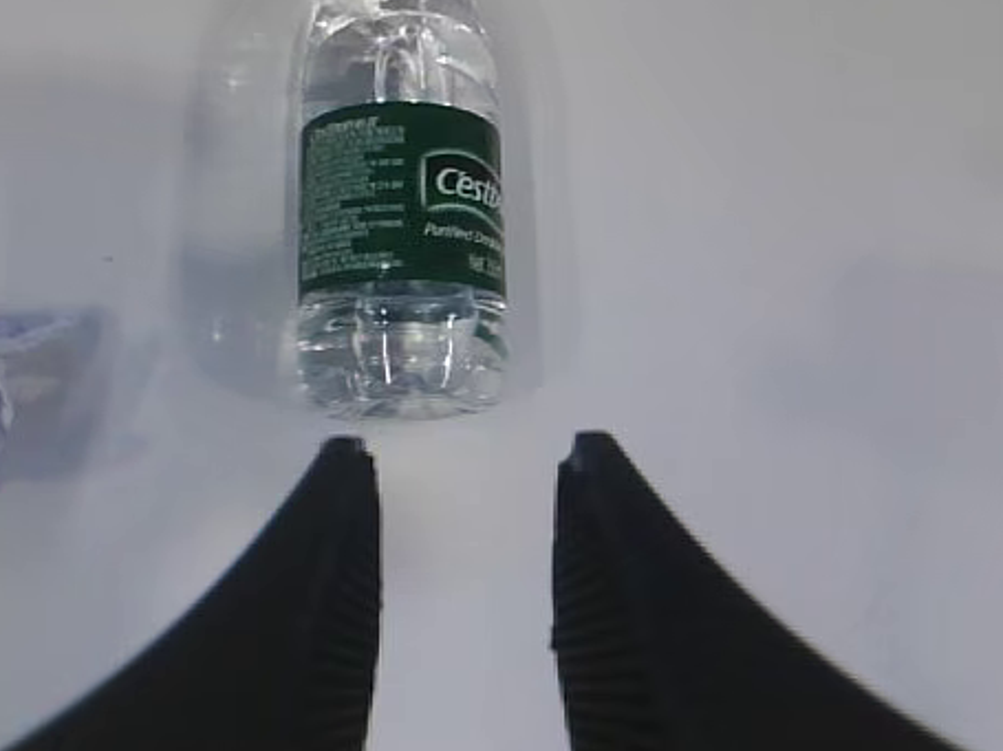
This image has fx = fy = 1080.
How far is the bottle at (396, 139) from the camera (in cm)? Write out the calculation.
Real span ≈ 5.8 cm
Opposite edges: (300, 139), (499, 139)
Apparent span = 499 - 300 = 199 px
Depth = focal length · real span / apparent span = 1080 · 5.8 / 199 = 31.5 cm
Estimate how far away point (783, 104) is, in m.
0.395
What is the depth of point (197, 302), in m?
0.334
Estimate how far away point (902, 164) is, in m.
0.397
